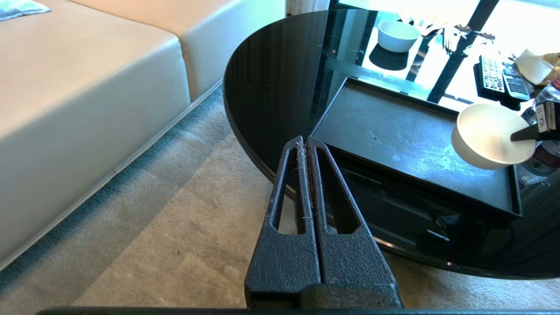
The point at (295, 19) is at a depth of 91.7 centimetres.
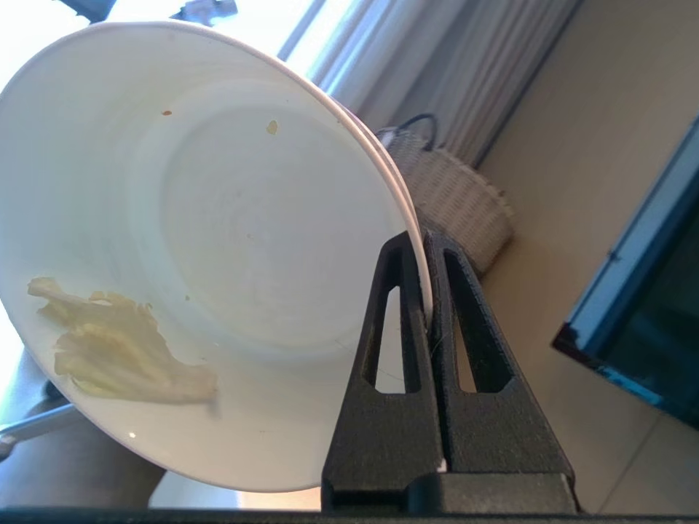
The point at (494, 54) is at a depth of 136.1 centimetres.
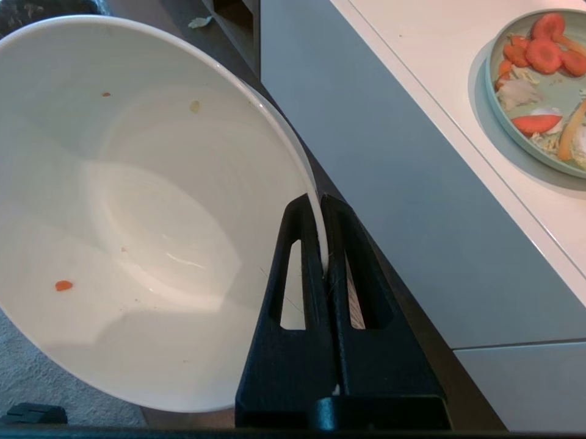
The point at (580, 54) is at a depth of 40.6 centimetres.
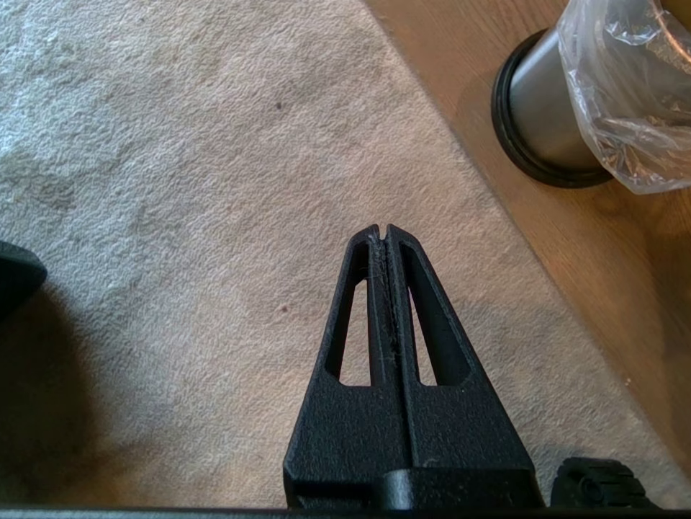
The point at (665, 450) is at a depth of 65.7 centimetres.
